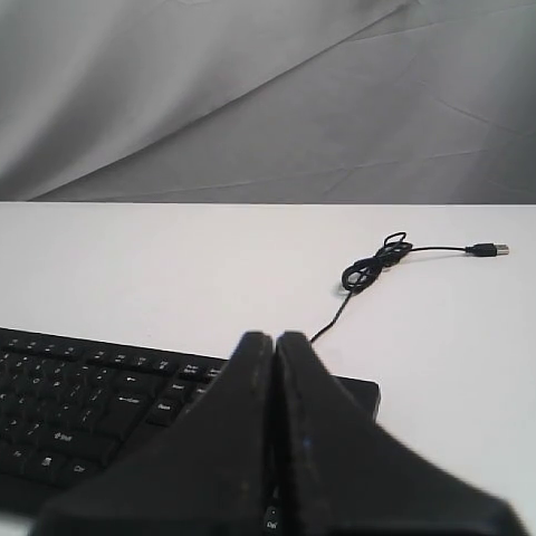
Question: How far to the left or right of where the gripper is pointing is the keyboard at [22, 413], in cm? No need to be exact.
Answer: left by 16

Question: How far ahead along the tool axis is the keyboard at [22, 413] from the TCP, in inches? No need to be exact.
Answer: 8

